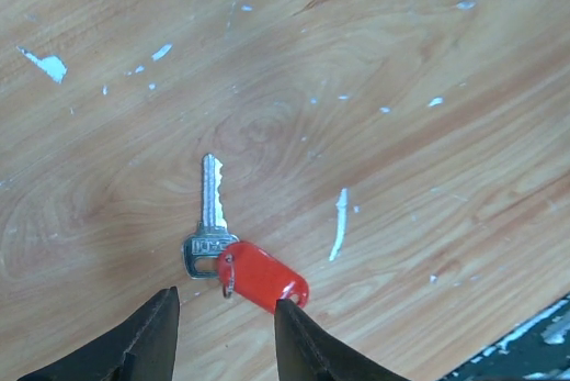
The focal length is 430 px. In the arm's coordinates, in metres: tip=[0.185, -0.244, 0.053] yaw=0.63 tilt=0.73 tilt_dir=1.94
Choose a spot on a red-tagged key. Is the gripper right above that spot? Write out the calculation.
Red-tagged key: pixel (249, 272)
Spot straight below the gripper: (204, 277)
Gap right in the picture: about 0.017 m
Gap up in the picture: about 0.003 m
Picture right, in the arm's axes = (cos(yaw), sin(yaw)) = (cos(0.63), sin(0.63)) = (0.808, 0.589)
Picture up, in the arm's axes = (-sin(yaw), cos(yaw)) = (-0.589, 0.808)
Move = gap right * picture right + gap up * picture up = 0.017 * (0.808, 0.589) + 0.003 * (-0.589, 0.808) = (0.012, 0.012) m
Target = tip + move = (0.185, -0.244) + (0.012, 0.012) = (0.197, -0.232) m
Length of the move = sqrt(0.012^2 + 0.012^2) = 0.017 m
Lined up (within 0.02 m)? 0.017 < 0.02, so yes
